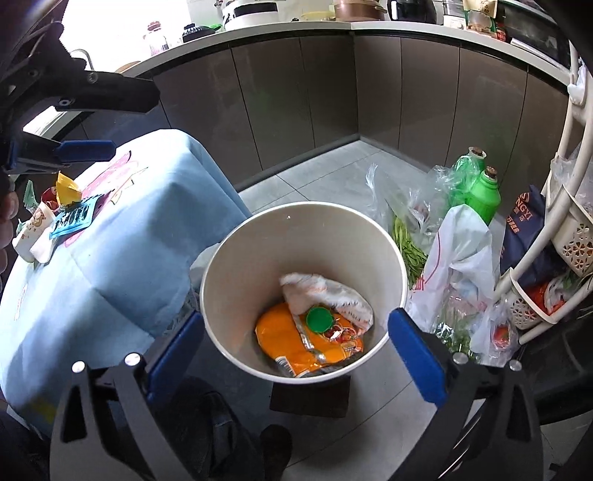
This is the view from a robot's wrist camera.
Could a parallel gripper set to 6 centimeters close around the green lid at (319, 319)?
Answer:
yep
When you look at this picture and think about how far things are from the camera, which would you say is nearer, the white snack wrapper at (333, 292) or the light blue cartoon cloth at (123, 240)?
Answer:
the light blue cartoon cloth
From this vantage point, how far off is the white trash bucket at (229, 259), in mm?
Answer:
about 249 millimeters
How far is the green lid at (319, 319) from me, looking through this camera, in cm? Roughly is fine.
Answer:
about 31 centimeters
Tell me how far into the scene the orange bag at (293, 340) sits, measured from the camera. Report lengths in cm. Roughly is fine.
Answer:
about 29 centimeters
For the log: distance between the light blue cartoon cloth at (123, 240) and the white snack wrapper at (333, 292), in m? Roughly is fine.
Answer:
about 0.25 meters
